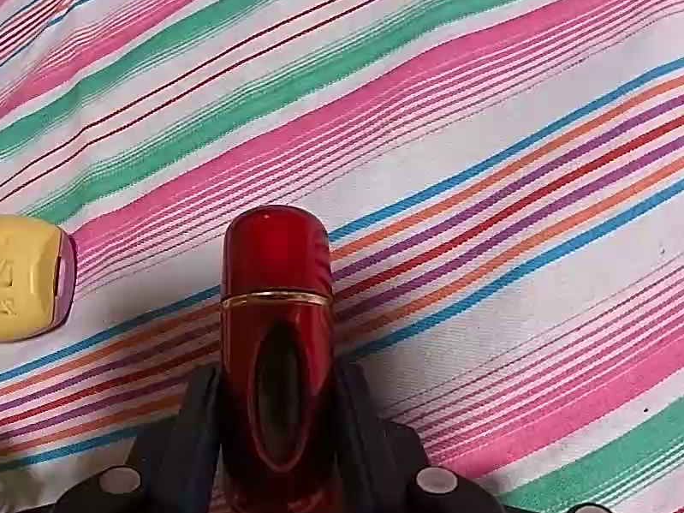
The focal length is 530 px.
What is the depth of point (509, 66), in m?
0.137
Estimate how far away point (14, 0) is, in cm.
23.7
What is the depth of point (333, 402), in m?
0.111
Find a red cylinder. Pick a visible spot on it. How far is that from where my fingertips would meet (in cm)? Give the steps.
Where the fingertips would meet: pixel (280, 384), depth ≈ 12.9 cm
Red cylinder: pixel (280, 319), depth ≈ 11.3 cm
Ahead = object depth - fingertip depth = 11.3 - 12.9 = -1.6 cm
Right of the fingertips ≈ 0.0 cm
Down from the fingertips ≈ -1.9 cm
Total distance = √(ahead² + right² + down²) = √((-1.6)² + 0.0² + (-1.9)²) = 2.5 cm
